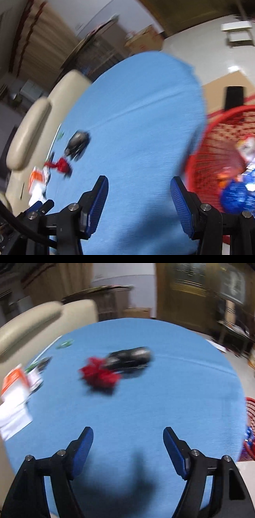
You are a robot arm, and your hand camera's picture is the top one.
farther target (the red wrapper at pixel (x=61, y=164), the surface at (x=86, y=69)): the surface at (x=86, y=69)
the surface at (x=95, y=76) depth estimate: 8ft
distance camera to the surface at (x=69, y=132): 2ft
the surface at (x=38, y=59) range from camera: 10ft
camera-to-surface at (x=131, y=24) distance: 7ft
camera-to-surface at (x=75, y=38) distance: 8ft
